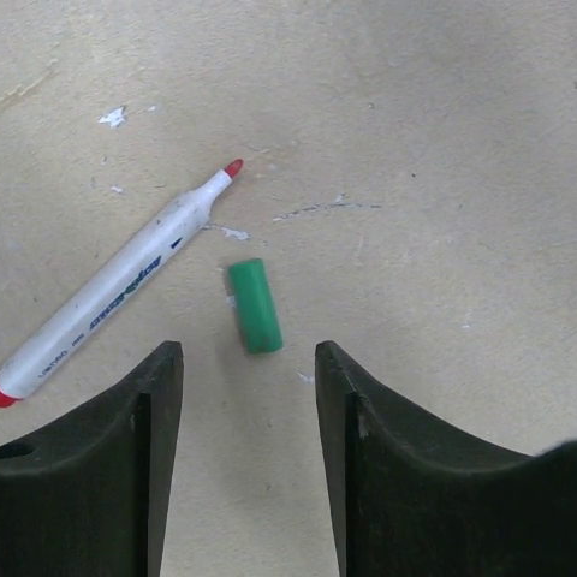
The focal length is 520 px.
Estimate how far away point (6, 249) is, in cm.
17.0
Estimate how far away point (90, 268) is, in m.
0.17
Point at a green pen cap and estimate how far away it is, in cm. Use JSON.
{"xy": [255, 305], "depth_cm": 17.4}
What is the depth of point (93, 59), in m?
0.16
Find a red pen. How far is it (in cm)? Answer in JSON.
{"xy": [109, 290], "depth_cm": 16.3}
